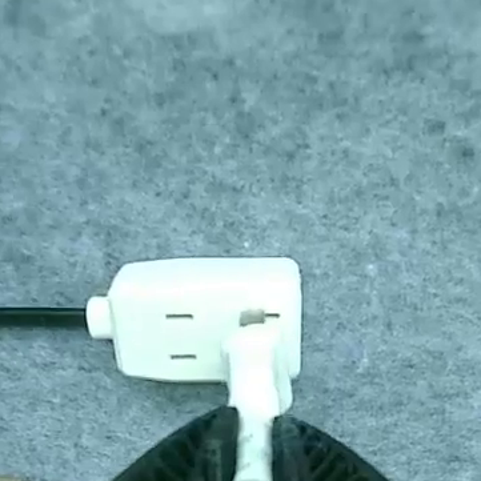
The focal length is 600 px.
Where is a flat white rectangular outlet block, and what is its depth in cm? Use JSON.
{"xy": [199, 319], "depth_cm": 15.2}
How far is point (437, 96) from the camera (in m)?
0.145
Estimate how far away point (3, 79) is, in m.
0.139
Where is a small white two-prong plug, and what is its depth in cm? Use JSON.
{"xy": [256, 380], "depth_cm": 13.8}
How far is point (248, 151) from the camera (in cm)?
14.9
